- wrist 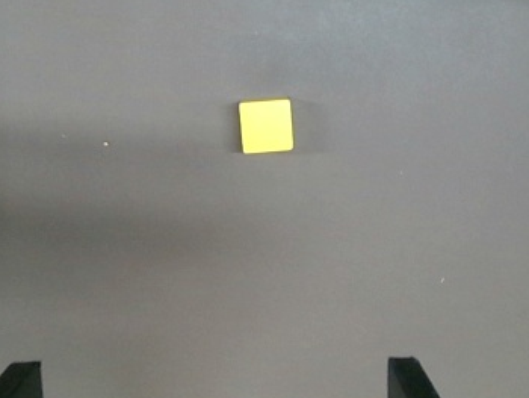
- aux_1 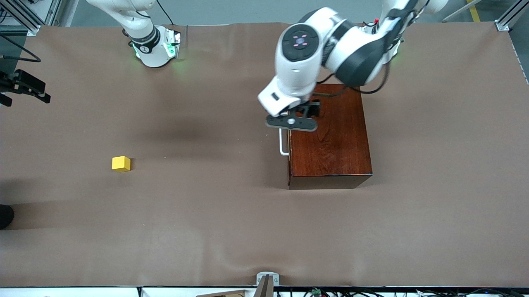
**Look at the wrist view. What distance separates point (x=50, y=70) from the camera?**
594 mm

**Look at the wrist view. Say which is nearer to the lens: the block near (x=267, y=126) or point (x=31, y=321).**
the block near (x=267, y=126)

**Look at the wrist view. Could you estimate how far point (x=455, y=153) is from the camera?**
616 mm

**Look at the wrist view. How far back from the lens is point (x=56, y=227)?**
633 mm

